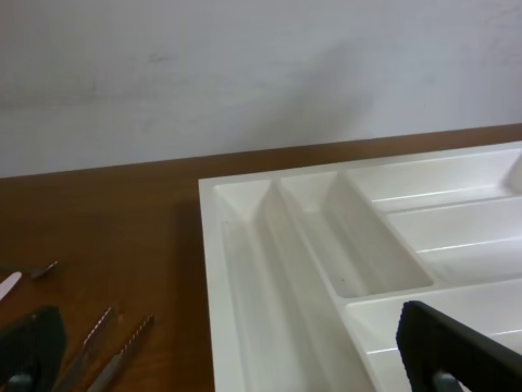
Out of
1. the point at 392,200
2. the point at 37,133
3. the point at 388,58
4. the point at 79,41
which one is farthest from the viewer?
the point at 388,58

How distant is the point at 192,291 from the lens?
338 millimetres

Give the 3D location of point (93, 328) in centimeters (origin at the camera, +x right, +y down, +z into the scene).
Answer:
(-14.8, 11.7, 30.0)

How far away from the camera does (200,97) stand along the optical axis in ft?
1.880

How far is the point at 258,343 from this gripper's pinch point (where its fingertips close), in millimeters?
211

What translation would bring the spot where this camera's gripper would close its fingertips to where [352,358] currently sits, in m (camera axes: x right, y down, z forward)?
(0.069, 0.074, 0.144)

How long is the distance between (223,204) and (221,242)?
101 mm

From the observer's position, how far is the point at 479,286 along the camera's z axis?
0.267m

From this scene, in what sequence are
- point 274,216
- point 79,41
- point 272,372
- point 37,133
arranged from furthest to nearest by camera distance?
1. point 37,133
2. point 79,41
3. point 274,216
4. point 272,372

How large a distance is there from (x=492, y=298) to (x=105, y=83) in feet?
1.816

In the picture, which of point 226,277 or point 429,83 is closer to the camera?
point 226,277

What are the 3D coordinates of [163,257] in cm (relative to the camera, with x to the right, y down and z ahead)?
(-10.8, 6.8, 38.4)

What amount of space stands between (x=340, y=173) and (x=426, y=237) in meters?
0.120

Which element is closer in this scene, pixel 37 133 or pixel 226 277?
pixel 226 277

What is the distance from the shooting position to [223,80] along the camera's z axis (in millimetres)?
568

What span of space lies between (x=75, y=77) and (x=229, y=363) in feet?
1.631

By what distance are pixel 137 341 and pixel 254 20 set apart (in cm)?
47.1

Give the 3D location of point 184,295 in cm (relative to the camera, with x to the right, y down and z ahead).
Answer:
(-7.4, 9.6, 33.4)

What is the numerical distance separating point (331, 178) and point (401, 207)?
0.315 feet

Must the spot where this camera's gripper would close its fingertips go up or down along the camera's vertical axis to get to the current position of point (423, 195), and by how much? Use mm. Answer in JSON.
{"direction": "up", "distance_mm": 35}

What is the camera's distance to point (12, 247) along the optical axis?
0.405 m

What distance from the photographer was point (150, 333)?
29.5 cm

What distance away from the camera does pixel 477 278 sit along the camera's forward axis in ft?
1.140

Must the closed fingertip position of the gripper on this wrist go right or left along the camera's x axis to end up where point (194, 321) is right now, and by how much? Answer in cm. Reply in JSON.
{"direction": "left", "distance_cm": 5.0}

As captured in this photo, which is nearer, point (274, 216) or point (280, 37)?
point (274, 216)

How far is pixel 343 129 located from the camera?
0.644 m

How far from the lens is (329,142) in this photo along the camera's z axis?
650 millimetres
